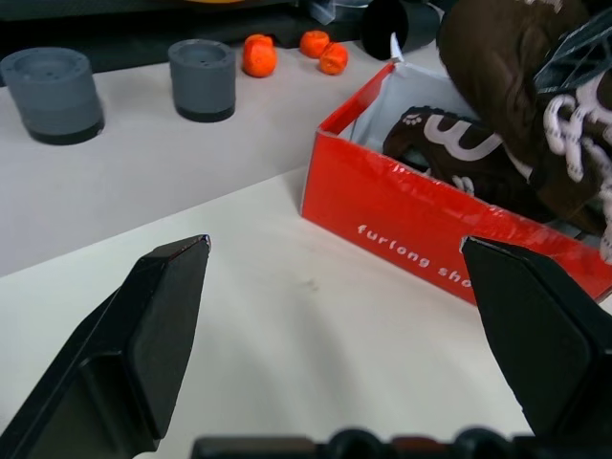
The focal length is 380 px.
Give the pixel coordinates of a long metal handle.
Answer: There isn't a long metal handle in this view.
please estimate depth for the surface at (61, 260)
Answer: That's 9.8 inches.
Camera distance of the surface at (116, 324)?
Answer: I'd estimate 2.5 inches.
